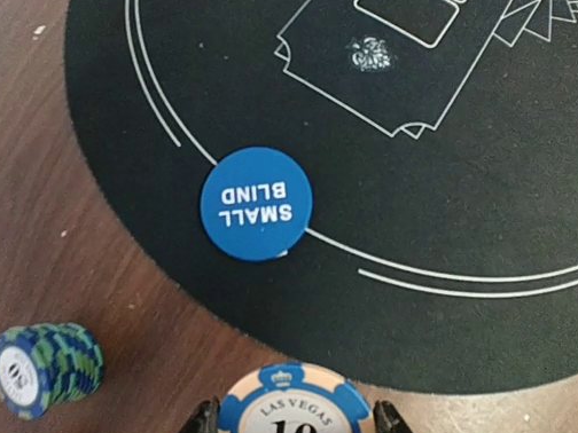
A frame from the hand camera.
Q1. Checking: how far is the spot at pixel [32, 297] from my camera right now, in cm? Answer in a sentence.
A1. The spot at pixel [32, 297] sits 18.0cm from the camera.

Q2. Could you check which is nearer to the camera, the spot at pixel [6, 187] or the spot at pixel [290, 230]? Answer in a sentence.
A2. Between the spot at pixel [6, 187] and the spot at pixel [290, 230], the lens is nearest to the spot at pixel [290, 230].

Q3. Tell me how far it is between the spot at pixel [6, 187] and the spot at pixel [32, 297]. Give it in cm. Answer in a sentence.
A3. Taking depth into account, the spot at pixel [6, 187] and the spot at pixel [32, 297] are 6.9cm apart.

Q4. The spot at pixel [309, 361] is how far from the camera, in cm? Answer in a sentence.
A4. The image puts the spot at pixel [309, 361] at a depth of 15.8cm.

